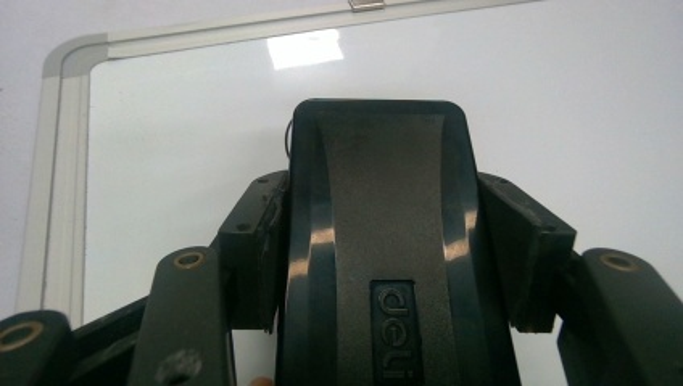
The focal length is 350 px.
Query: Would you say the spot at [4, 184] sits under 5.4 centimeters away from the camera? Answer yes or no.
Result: no
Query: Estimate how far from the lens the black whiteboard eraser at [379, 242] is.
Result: 7.4 centimeters
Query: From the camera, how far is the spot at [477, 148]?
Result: 14.9 centimeters
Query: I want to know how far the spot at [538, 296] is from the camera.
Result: 6.9 centimeters
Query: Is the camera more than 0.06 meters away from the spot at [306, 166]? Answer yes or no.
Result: yes
